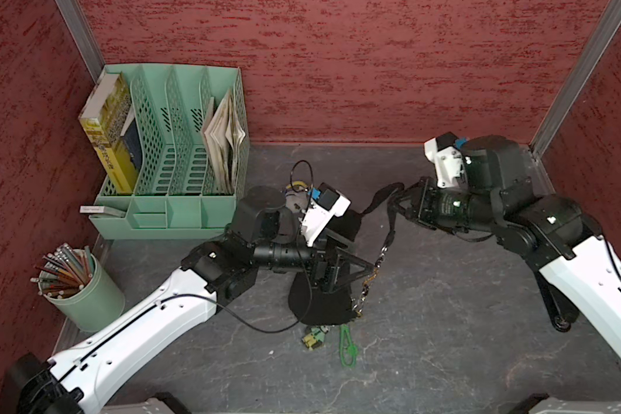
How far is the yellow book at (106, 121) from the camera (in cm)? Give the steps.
Edges: (102, 71), (110, 171)
True size ≈ 23.4 cm
Size in the image = √((110 − 102)² + (171 − 71)²) = 100 px
Focal length ≈ 420 px
Depth = focal length × true size ÷ size in the image = 420 × 23.4 ÷ 100 = 98.3 cm
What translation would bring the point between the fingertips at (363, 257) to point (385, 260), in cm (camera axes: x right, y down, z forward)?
4.3, 1.1, 4.0
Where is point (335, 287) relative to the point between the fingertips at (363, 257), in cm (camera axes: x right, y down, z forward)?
-4.8, 3.3, -6.5
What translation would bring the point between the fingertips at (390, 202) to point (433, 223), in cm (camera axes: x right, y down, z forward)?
4.9, 2.8, -8.6
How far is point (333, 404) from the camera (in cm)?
80.4
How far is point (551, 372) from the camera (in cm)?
84.8
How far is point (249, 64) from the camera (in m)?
1.059
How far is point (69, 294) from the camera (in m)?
0.769
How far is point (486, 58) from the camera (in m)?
1.049
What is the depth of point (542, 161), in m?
1.268
